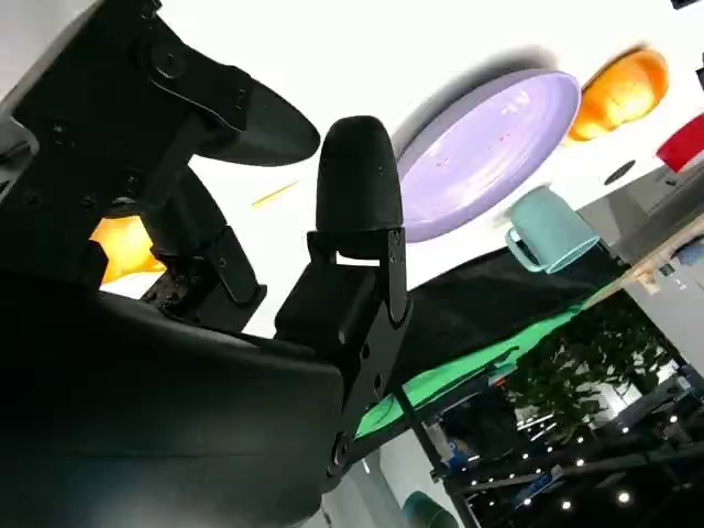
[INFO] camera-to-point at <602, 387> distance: 3.93 m
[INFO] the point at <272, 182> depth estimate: 0.28 m
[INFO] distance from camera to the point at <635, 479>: 4.43 m
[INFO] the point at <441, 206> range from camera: 0.43 m
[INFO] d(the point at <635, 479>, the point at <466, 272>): 4.82 m
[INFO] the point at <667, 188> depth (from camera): 1.94 m
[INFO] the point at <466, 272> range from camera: 1.06 m
